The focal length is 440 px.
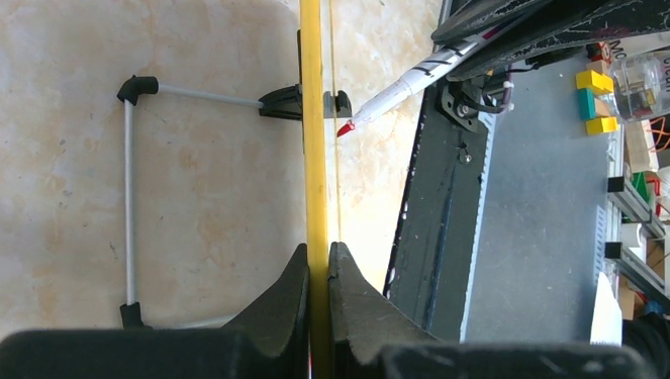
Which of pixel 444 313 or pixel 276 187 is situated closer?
pixel 276 187

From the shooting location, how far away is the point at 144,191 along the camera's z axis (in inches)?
10.34

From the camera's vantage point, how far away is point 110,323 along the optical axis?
0.242 m

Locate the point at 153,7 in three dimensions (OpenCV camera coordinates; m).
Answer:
(-0.117, -0.117, 0.278)

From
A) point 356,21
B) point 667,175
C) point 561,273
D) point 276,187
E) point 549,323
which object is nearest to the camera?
point 276,187

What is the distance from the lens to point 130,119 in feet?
0.855

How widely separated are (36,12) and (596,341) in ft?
2.657

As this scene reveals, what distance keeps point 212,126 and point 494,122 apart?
0.382 meters

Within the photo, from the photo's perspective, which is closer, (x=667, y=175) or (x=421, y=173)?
(x=421, y=173)

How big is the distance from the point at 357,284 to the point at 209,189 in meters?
0.208

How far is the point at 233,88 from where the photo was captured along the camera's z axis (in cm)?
31.2

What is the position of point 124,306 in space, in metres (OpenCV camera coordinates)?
(-0.122, 0.068, 0.247)

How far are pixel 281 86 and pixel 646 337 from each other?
0.992m

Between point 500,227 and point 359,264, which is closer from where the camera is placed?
point 359,264

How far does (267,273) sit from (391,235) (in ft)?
0.462

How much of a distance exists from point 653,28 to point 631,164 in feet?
5.478

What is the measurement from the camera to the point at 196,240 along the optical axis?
11.08 inches

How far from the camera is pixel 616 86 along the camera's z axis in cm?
81.5

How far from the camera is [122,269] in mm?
250

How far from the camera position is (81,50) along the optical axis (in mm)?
247

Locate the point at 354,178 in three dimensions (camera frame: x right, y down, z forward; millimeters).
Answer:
(17, -10, 385)

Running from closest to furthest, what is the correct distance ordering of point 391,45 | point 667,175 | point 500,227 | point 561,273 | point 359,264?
point 359,264
point 391,45
point 500,227
point 561,273
point 667,175

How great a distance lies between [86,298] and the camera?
235 mm
